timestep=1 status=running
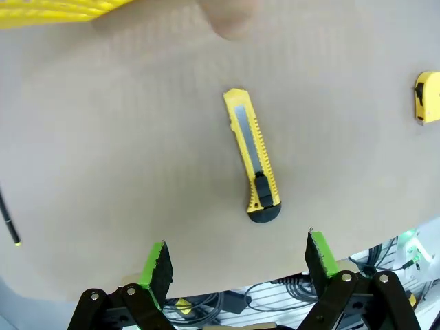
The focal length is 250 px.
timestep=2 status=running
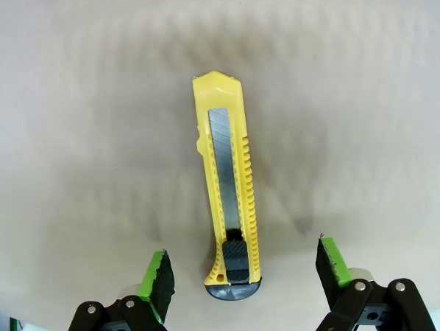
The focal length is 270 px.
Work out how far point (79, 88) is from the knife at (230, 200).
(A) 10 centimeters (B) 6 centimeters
(A)
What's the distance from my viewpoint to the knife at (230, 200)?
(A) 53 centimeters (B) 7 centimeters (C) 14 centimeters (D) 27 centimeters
(C)
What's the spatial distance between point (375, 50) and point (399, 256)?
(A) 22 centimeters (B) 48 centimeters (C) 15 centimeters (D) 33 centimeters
(C)
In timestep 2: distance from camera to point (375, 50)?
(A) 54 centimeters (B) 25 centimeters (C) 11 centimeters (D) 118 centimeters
(C)
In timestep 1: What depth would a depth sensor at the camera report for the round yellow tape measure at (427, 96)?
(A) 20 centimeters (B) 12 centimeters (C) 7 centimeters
(A)
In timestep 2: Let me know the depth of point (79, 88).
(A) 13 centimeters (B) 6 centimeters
(A)
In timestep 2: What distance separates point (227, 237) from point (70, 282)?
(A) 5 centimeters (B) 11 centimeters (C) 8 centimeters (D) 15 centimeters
(D)
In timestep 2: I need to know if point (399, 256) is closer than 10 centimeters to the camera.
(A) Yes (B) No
(B)
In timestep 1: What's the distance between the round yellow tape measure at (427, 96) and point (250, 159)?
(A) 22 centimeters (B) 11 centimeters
(A)
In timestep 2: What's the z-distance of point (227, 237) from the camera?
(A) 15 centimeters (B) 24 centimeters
(A)
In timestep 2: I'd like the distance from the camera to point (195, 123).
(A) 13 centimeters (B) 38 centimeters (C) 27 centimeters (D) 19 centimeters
(A)
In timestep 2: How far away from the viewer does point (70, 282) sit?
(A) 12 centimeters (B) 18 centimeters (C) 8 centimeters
(B)
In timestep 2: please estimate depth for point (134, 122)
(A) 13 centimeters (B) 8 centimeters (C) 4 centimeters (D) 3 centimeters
(A)
